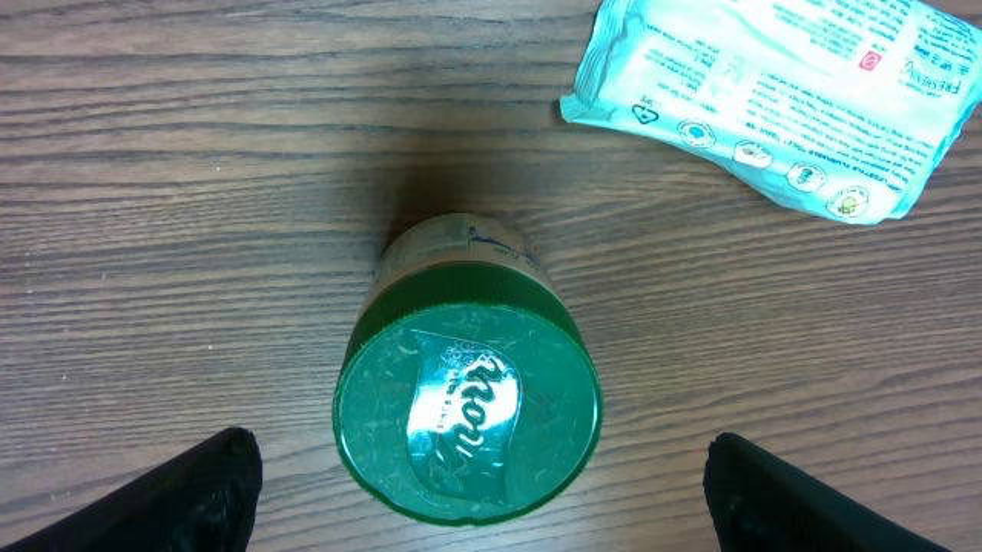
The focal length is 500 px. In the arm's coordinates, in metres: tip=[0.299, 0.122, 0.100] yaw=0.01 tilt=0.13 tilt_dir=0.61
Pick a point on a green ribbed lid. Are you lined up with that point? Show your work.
Green ribbed lid: at (468, 407)
Where the gripper would land: (477, 391)
Offset right in the picture ≈ -0.002 m
Offset up in the picture ≈ -0.004 m
Picture right, in the arm's axes = (cos(yaw), sin(yaw)) = (cos(0.01), sin(0.01)) = (1.000, 0.010)
Picture up, in the arm's axes = (-sin(yaw), cos(yaw)) = (-0.010, 1.000)
Move = offset right × picture right + offset up × picture up = -0.002 × (1.000, 0.010) + (-0.004) × (-0.010, 1.000) = (-0.002, -0.004) m
Target = tip + move = (0.299, 0.122) + (-0.002, -0.004) = (0.297, 0.118) m
Distance to move = √((-0.002)² + (-0.004)²) = 0.004 m
Lined up (within 0.02 m)? 0.004 < 0.02, so yes
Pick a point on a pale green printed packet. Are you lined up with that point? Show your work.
Pale green printed packet: at (817, 92)
Where the gripper would land: (477, 391)
Offset right in the picture ≈ 0.113 m
Offset up in the picture ≈ 0.065 m
Picture right, in the arm's axes = (cos(yaw), sin(yaw)) = (cos(0.01), sin(0.01)) = (1.000, 0.010)
Picture up, in the arm's axes = (-sin(yaw), cos(yaw)) = (-0.010, 1.000)
Move = offset right × picture right + offset up × picture up = 0.113 × (1.000, 0.010) + 0.065 × (-0.010, 1.000) = (0.112, 0.066) m
Target = tip + move = (0.299, 0.122) + (0.112, 0.066) = (0.411, 0.188) m
Distance to move = √(0.112² + 0.066²) = 0.130 m
Lined up (within 0.02 m)? 0.130 ≥ 0.02, so no
